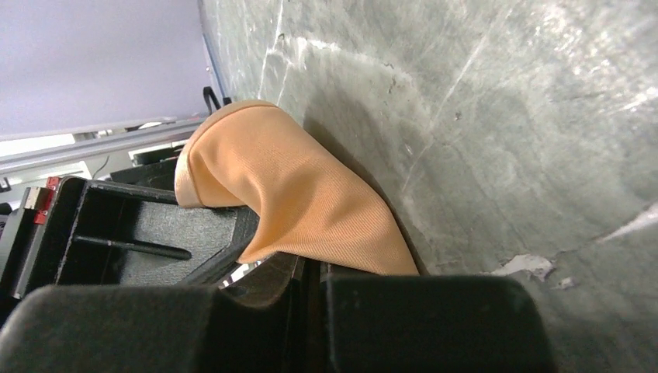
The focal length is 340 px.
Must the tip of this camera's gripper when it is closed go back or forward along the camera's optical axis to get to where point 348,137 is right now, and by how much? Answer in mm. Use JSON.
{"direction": "back", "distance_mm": 25}

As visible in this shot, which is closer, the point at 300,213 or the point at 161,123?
the point at 300,213

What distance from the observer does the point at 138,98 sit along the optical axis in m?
0.65

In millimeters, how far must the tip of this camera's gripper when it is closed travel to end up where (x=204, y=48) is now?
583

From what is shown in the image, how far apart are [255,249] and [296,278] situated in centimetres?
3.9

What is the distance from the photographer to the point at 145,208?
5.68 inches

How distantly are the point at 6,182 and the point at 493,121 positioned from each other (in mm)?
1098

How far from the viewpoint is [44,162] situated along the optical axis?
66.1 centimetres

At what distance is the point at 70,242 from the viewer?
0.13 meters

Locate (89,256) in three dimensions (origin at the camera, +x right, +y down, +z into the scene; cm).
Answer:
(-10.2, 3.0, 13.9)

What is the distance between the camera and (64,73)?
0.55 m

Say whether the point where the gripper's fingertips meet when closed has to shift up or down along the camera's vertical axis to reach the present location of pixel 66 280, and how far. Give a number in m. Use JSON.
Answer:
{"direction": "down", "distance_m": 0.019}

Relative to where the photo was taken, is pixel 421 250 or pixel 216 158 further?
pixel 216 158

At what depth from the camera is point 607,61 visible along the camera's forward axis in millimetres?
42

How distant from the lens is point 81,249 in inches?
5.38

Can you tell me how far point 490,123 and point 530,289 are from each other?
0.03m

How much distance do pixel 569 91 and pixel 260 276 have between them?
0.240ft

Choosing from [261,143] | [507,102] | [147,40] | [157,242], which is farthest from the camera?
[147,40]

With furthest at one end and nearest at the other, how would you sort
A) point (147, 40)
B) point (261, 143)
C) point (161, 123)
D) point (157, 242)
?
point (161, 123)
point (147, 40)
point (157, 242)
point (261, 143)

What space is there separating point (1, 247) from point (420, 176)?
6.34 inches

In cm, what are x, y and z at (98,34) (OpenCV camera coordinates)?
(-37.3, -23.7, 52.5)

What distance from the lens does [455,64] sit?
65 mm

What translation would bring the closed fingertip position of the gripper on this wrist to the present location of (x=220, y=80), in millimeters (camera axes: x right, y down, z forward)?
(-183, -191, 403)

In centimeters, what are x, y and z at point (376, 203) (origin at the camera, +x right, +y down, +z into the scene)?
(1.3, 0.6, 10.5)

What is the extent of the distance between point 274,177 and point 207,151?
0.03 metres

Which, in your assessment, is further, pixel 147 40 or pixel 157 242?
pixel 147 40

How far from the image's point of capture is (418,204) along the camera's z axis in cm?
9.1
